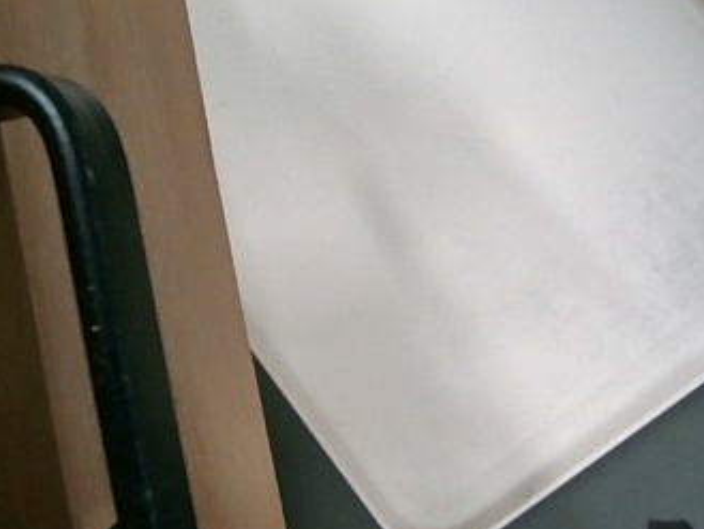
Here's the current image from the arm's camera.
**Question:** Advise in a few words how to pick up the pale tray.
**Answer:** Grip it by the rim and keep it level.

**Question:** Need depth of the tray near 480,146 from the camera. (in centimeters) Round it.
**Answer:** about 38 cm

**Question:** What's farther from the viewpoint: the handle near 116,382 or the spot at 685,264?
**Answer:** the spot at 685,264

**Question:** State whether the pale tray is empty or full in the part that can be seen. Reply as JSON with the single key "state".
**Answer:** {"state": "empty"}

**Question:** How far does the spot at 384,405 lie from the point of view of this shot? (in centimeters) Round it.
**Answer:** about 40 cm

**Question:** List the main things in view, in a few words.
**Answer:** Pale tray, black handle, wooden panel, dark grey surface

